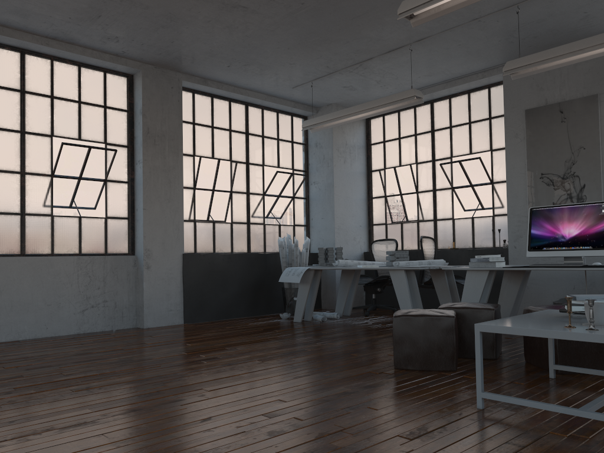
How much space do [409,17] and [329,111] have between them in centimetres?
442

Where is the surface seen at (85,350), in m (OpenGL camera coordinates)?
(-1.99, -1.01, -4.82)

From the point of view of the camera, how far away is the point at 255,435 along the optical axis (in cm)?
241

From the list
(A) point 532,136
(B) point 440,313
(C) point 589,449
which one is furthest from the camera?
(A) point 532,136

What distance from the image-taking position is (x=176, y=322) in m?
6.63

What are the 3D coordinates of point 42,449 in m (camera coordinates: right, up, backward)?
(-1.13, -0.91, -2.28)

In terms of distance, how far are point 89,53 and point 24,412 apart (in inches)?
178

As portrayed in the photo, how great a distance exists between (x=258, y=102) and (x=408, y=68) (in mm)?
2317

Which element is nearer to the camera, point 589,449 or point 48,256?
point 589,449

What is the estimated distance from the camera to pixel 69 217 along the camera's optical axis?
6039 millimetres

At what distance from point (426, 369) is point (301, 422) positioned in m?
1.42

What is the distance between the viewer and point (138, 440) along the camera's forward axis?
236cm

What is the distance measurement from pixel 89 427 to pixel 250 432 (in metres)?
0.81

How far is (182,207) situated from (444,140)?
12.9ft

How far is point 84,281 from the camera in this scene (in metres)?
6.05

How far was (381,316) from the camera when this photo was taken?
7.15 metres

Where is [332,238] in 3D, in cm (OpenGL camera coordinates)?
(48, 4, -825)

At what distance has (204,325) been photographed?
648 centimetres

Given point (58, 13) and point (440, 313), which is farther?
point (58, 13)

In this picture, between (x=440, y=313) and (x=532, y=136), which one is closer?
(x=440, y=313)

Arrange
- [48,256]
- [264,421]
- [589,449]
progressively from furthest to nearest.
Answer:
1. [48,256]
2. [264,421]
3. [589,449]

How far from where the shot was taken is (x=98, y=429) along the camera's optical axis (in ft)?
8.33

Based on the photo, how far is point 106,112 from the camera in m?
6.37
